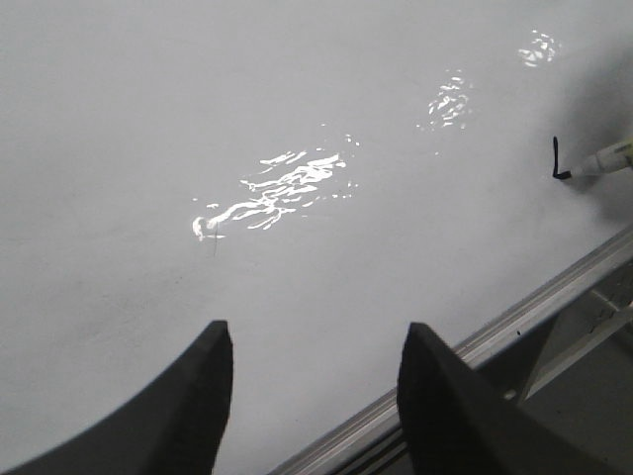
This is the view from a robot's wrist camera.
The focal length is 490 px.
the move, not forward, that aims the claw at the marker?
Right by 17.8 cm, then up by 0.2 cm.

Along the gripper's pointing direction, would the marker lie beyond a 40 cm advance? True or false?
False.

